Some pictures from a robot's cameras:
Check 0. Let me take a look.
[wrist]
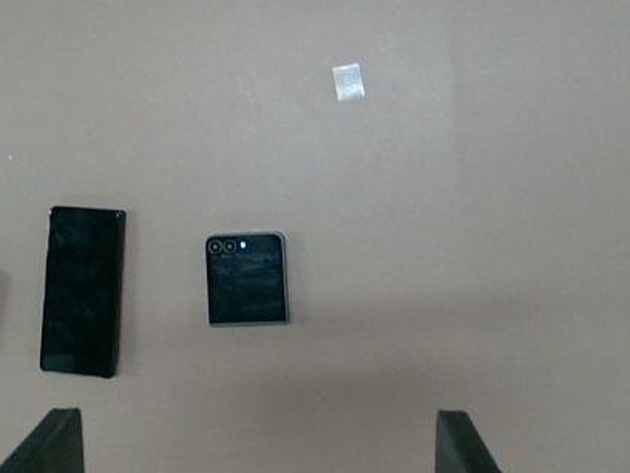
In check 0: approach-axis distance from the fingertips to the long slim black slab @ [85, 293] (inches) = 15.3
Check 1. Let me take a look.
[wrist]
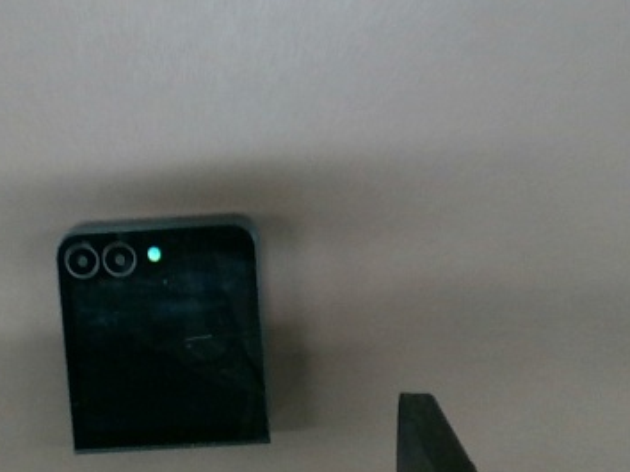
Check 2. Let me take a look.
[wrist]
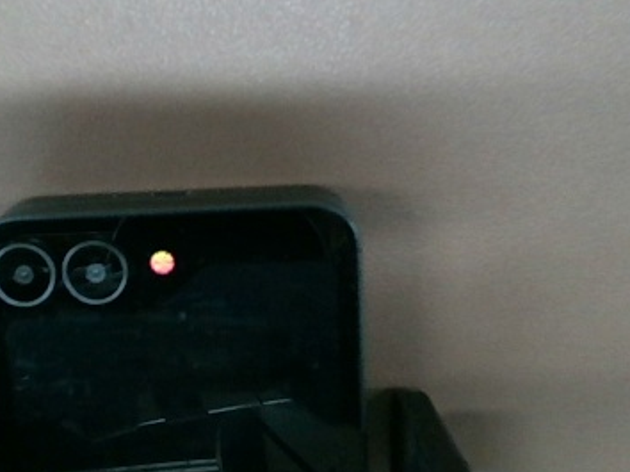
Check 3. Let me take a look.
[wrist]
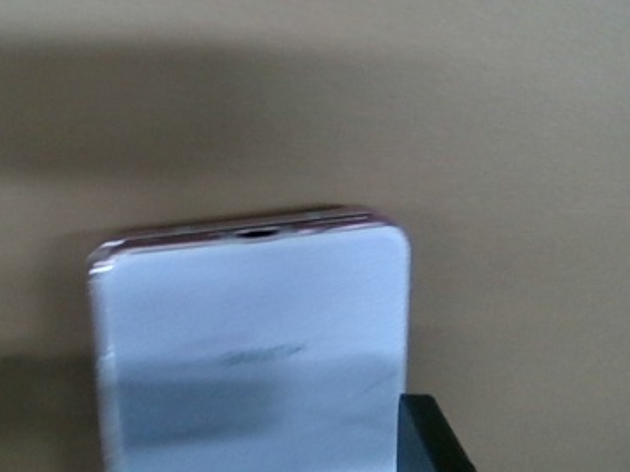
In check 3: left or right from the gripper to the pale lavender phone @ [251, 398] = right
